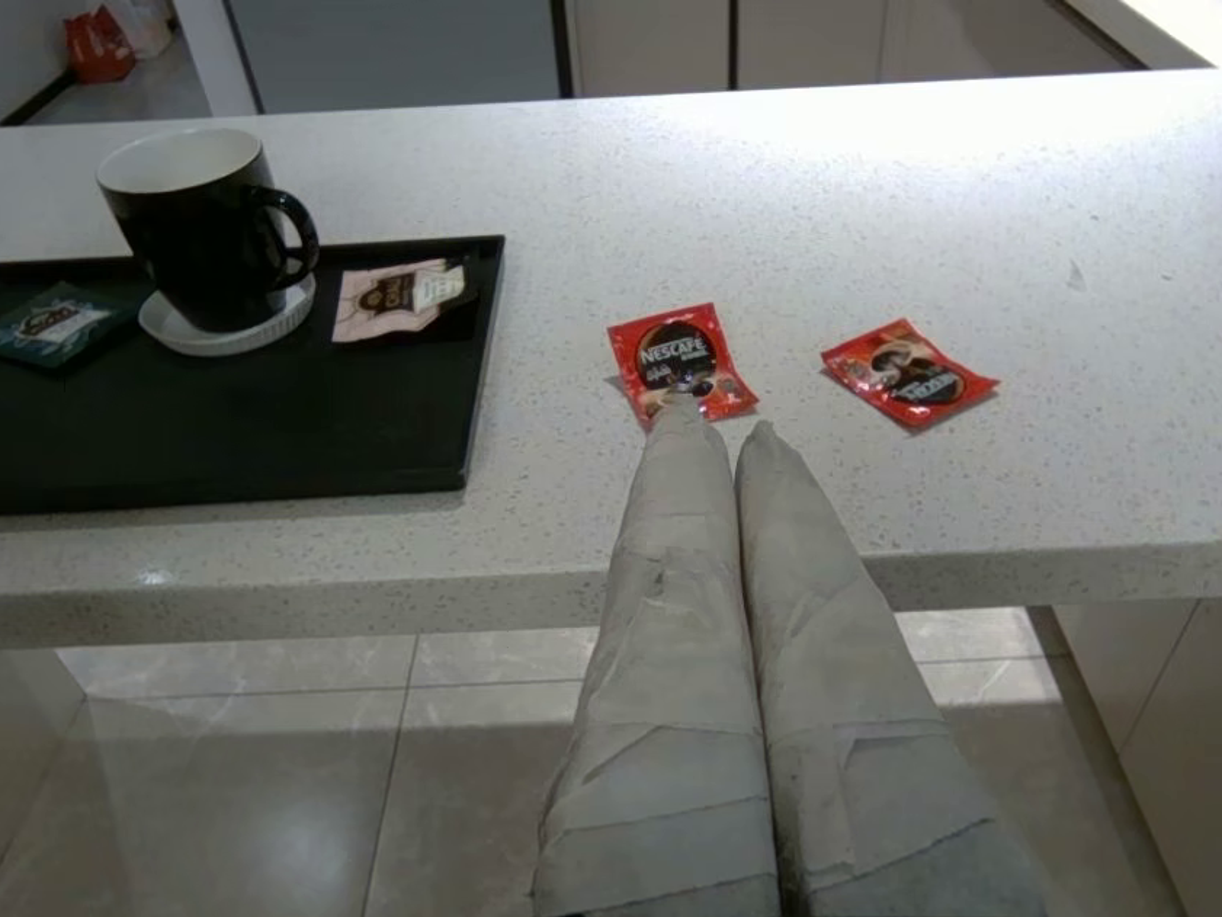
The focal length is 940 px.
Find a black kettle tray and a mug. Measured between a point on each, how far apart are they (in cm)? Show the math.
Black kettle tray: pixel (146, 426), depth ≈ 50.9 cm
Mug: pixel (198, 205), depth ≈ 50.5 cm
Difference in the image plane ≈ 12.3 cm
Depth difference = 50.9 - 50.5 = 0.4 cm
Distance = √(difference in the image plane² + depth difference²) = √(12.3² + 0.4²) = 12.3 cm
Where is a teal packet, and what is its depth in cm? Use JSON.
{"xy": [69, 317], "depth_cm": 58.1}
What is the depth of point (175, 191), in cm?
49.5
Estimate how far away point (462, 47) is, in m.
1.900
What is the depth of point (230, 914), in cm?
119.6
